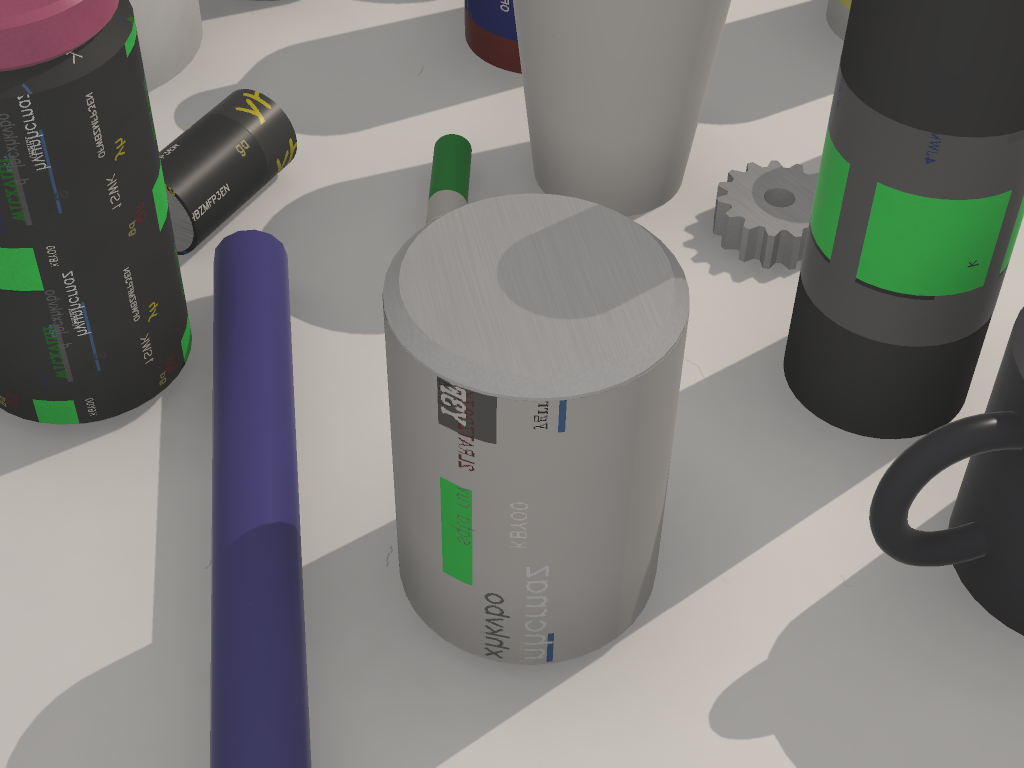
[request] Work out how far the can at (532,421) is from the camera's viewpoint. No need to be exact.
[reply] approx. 0.35 metres
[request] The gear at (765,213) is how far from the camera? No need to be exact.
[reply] approx. 0.54 metres
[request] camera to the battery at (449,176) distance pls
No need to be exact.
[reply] approx. 0.55 metres
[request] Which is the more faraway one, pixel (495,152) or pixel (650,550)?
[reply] pixel (495,152)
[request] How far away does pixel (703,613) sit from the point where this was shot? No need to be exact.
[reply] approx. 0.43 metres
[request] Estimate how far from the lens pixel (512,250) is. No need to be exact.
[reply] approx. 0.37 metres
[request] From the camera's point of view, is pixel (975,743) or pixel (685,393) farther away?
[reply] pixel (685,393)
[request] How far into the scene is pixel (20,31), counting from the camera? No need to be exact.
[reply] approx. 0.38 metres
